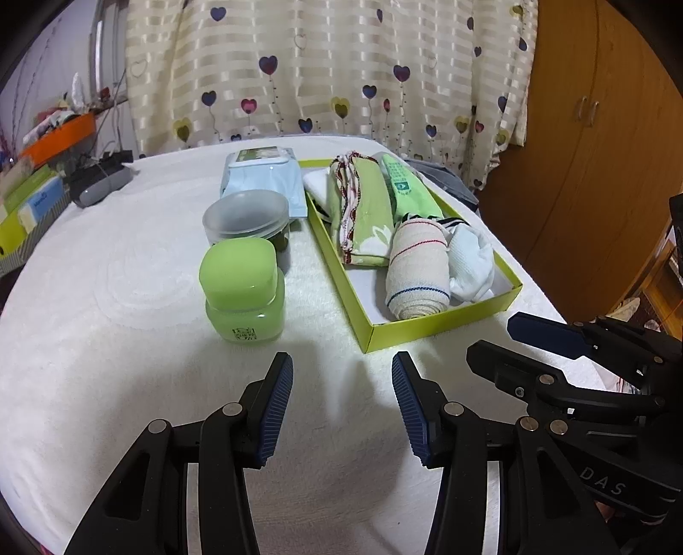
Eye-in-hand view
As for the green jar near <241, 289> and the pale blue wipes pack near <260, 179>, the farther away is the pale blue wipes pack.
The estimated depth of pixel <167, 446> from the camera is 5.6 cm.
Checking pixel <158, 262> against pixel <445, 159>, the one with less depth is pixel <158, 262>.
The depth at pixel <364, 238> is 21.1 cm.
The depth at pixel <331, 254> is 21.0 cm.
Pixel <364, 238> and the green jar near <241, 289> sit about 11.3 cm from each other.
From where the picture was taken, pixel <536, 297> is about 23.4 cm away.
The camera sees pixel <311, 289> at a depth of 21.6 cm.
